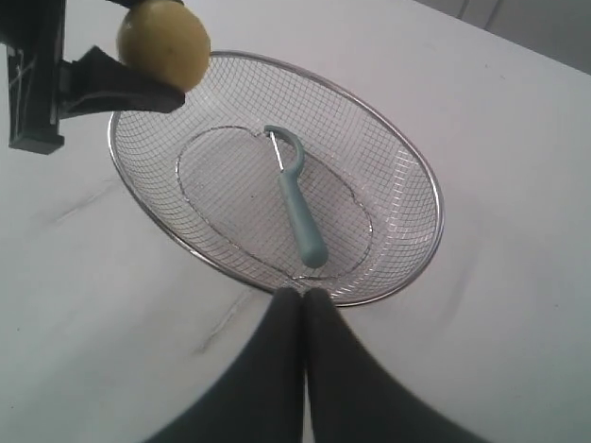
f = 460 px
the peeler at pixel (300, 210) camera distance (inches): 17
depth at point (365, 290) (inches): 15
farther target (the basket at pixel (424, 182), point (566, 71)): point (566, 71)
